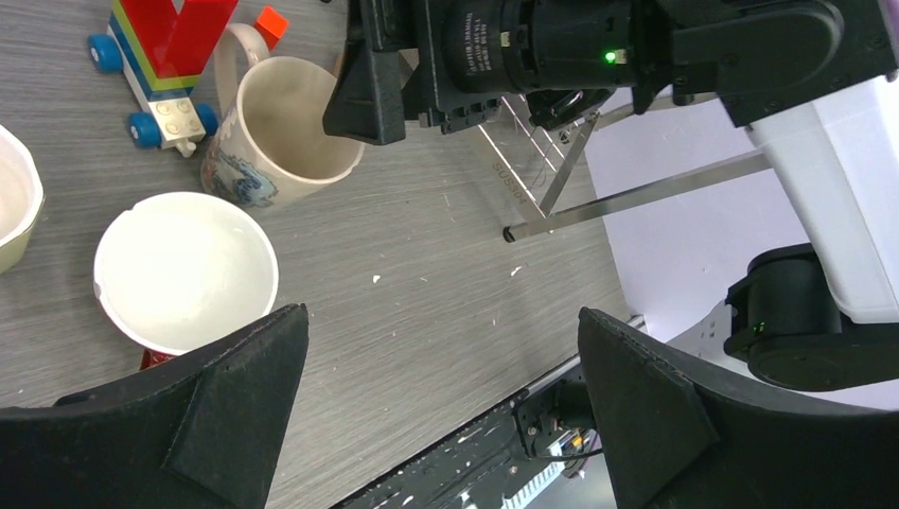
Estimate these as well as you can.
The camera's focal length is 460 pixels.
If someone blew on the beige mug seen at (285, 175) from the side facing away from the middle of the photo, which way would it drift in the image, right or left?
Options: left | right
right
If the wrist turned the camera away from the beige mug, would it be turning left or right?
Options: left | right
right
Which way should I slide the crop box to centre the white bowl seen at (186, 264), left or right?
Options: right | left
left
